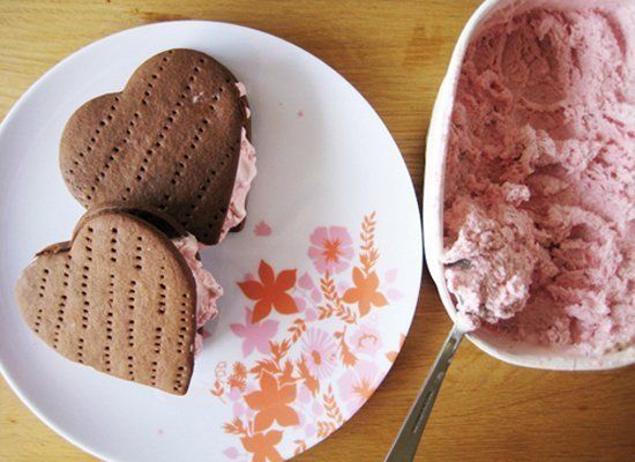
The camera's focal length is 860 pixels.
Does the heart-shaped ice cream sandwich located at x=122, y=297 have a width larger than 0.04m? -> Yes
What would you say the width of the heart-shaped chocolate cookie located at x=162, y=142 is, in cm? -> It's about 9.2cm across.
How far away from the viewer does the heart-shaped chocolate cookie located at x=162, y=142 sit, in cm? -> Its depth is about 40.4cm.
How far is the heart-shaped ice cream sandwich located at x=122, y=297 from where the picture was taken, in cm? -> Estimated at 40.0cm.
